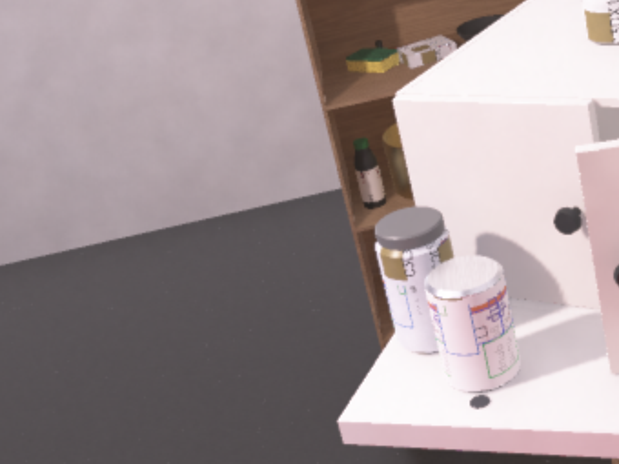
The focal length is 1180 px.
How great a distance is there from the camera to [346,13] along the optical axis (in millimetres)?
2408

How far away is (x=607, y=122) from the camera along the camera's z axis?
56.66 inches

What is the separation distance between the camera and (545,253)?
3.856 ft

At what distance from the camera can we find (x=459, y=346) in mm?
1074

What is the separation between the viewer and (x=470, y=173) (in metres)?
1.184

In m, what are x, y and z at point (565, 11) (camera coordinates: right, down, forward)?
(0.297, -0.257, 1.338)

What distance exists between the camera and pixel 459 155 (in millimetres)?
1181

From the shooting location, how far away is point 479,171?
117.6cm

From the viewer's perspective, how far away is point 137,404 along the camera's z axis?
2941 millimetres

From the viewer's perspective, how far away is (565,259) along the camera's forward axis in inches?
45.80
